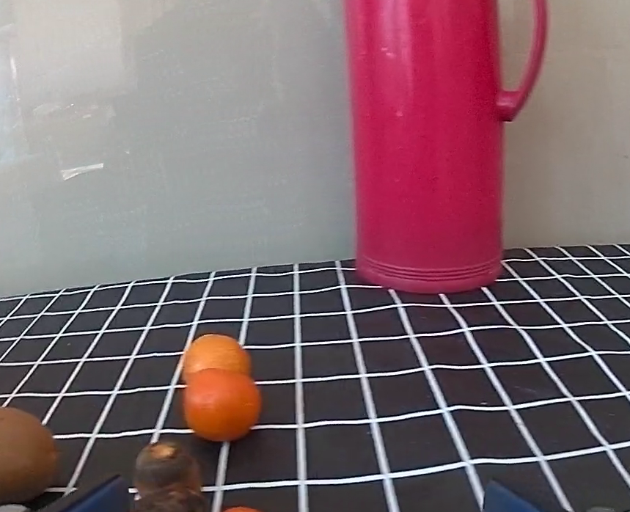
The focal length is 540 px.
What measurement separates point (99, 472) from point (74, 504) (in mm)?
166

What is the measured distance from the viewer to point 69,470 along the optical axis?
0.24 meters

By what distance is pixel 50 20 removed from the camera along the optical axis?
18.20 inches

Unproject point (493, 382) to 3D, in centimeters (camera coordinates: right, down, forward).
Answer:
(10.4, 7.1, 29.7)

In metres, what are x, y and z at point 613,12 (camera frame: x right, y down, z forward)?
(0.312, -0.274, 0.479)

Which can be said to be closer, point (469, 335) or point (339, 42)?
point (469, 335)

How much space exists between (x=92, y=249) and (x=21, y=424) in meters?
0.34

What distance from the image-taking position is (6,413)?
8.58 inches

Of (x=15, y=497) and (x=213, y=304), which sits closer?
(x=15, y=497)

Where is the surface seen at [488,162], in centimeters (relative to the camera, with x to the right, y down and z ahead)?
(13.6, -7.7, 41.4)

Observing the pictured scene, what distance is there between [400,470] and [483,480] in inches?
1.52

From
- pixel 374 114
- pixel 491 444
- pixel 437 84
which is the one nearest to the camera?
pixel 491 444

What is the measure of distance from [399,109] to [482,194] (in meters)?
0.09

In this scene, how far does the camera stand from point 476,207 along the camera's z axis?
419 millimetres

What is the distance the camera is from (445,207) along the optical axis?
415 millimetres

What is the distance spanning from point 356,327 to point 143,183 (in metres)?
0.27

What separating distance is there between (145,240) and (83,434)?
28.6 centimetres

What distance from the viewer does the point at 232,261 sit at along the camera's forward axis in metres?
0.54

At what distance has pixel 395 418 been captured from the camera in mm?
271

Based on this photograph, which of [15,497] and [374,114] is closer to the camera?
[15,497]

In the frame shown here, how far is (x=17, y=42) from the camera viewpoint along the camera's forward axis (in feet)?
1.52

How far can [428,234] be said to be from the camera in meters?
0.42

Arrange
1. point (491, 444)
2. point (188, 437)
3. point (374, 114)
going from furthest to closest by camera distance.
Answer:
point (374, 114) → point (188, 437) → point (491, 444)
